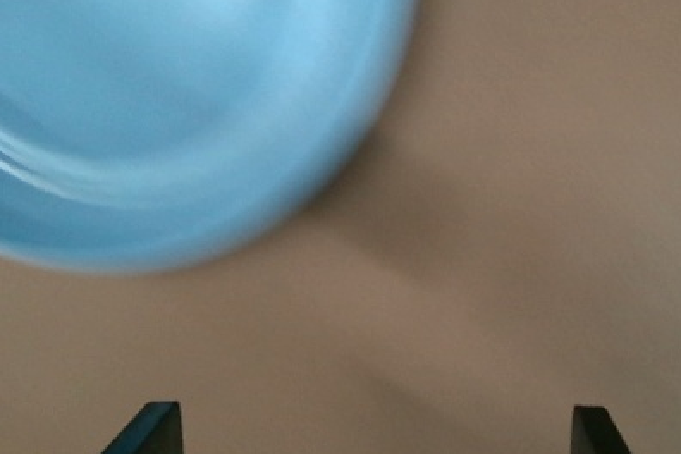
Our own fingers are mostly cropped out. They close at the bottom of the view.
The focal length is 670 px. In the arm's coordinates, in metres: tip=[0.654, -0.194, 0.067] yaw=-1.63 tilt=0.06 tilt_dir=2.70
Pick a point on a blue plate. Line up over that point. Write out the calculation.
Blue plate: at (207, 116)
Going straight down, the gripper lands at: (393, 338)
Error right in the image ≈ -0.059 m
Error up in the image ≈ 0.080 m
Image right, in the arm's axes = (cos(yaw), sin(yaw)) = (cos(-1.63), sin(-1.63)) = (-0.059, -0.998)
Image up, in the arm's axes = (-sin(yaw), cos(yaw)) = (0.998, -0.059)
Move = error right · image right + error up · image up = -0.059 · (-0.059, -0.998) + 0.080 · (0.998, -0.059) = (0.083, 0.054) m
Goal = tip + move = (0.654, -0.194) + (0.083, 0.054) = (0.737, -0.140) m
Distance to move = √(0.083² + 0.054²) = 0.099 m
Lined up before moving (within 0.02 m)? 0.099 ≥ 0.02, so no
